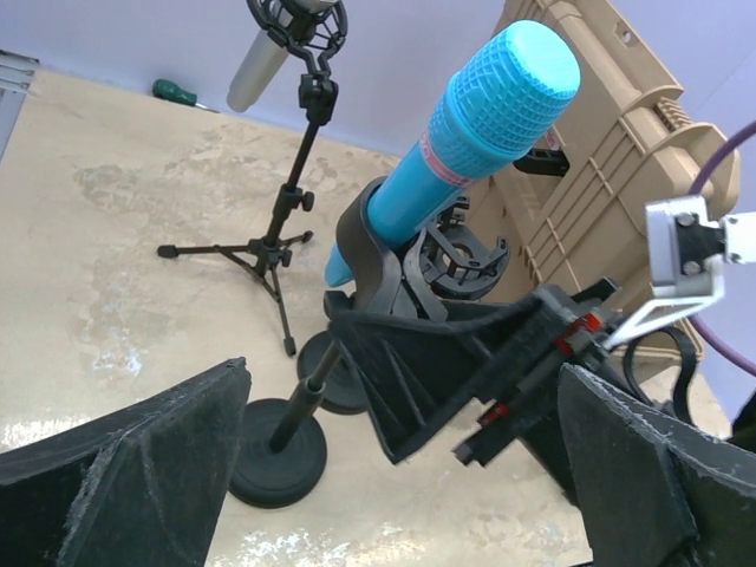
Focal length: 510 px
Looking at this photo, is the grey microphone at <266, 58> or the blue microphone at <513, 89> farther from where the picture was taken?
the grey microphone
Is the blue microphone at <513, 89> more than 20 millimetres in width?
yes
